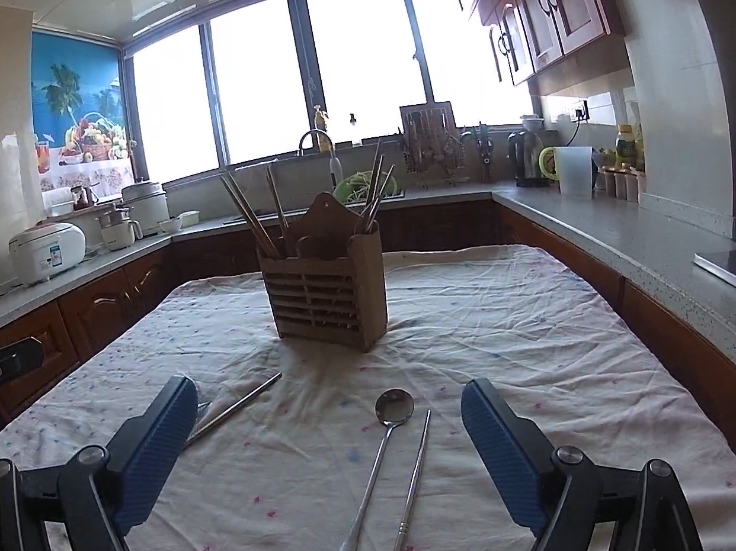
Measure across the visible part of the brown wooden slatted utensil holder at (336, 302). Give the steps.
True size ≈ 16.0 cm
Edges: (263, 279), (383, 269)
Size in the image = √((383 − 263)² + (279 − 269)²) = 120 px
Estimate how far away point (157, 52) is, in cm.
208.1
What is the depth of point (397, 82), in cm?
188.6
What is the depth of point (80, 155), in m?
1.776
